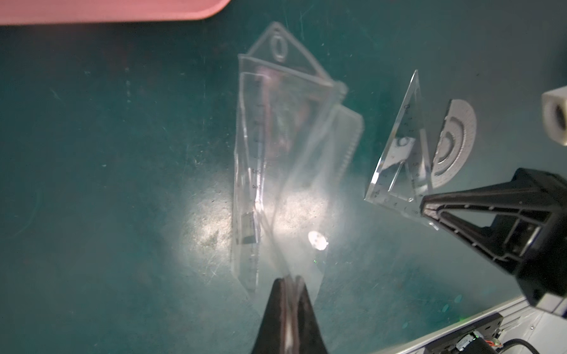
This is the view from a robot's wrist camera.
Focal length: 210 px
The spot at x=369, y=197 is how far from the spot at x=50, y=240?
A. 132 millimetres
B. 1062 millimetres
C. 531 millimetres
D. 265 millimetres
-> D
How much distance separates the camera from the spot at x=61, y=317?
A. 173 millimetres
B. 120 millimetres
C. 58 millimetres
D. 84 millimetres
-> A
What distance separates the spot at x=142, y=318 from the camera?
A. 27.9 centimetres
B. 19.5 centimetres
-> B
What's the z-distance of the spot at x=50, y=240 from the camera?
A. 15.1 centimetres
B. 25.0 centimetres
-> A
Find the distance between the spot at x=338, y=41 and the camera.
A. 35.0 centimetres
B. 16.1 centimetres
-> B
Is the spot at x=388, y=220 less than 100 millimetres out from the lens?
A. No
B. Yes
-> A
